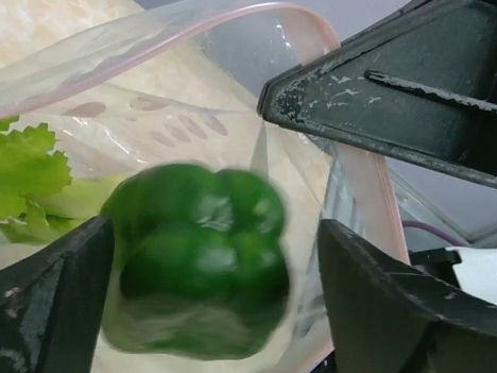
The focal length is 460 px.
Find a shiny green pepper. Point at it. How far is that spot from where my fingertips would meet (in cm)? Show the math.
Where the fingertips would meet: at (211, 231), depth ≈ 14.9 cm
Shiny green pepper: at (199, 280), depth ≈ 12.5 cm
Forward = object depth - fingertip depth = 12.5 - 14.9 = -2.4 cm
Right of the fingertips ≈ -0.3 cm
Down from the fingertips ≈ 1.0 cm
Total distance = √(forward² + right² + down²) = √((-2.4)² + (-0.3)² + 1.0²) = 2.6 cm
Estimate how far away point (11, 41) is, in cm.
45.5
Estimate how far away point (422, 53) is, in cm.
15.0
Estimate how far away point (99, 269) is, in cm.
13.1
